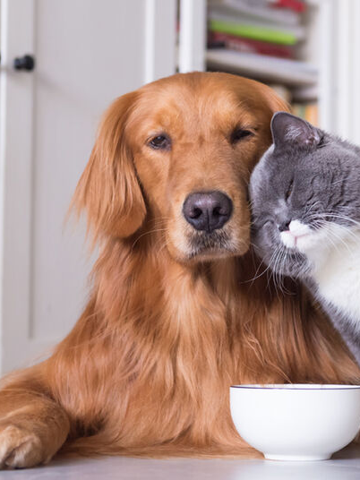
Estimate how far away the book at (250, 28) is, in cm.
311.3
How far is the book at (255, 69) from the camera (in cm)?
308.0
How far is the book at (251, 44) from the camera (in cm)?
306.8
